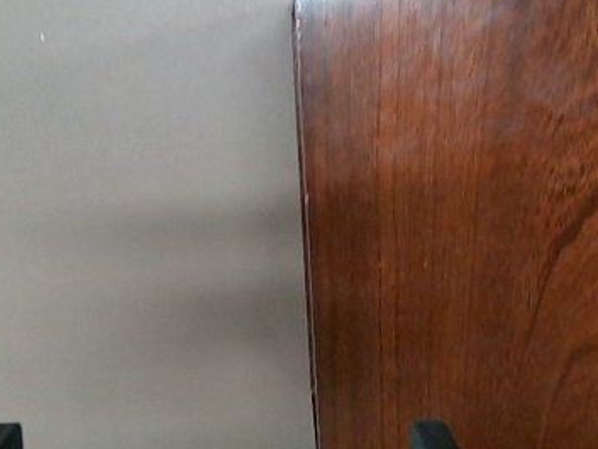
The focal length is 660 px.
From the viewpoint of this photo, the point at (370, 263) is 35.4 cm away.
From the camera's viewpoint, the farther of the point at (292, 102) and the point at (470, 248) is the point at (292, 102).
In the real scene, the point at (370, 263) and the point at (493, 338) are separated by 8.1 cm, point to point.
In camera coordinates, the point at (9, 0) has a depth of 50.9 cm.
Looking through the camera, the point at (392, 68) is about 32.9 cm away.
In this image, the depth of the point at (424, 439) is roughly 14.5 cm.
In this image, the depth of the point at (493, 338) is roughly 36.7 cm.
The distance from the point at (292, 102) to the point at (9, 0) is 24.3 cm.
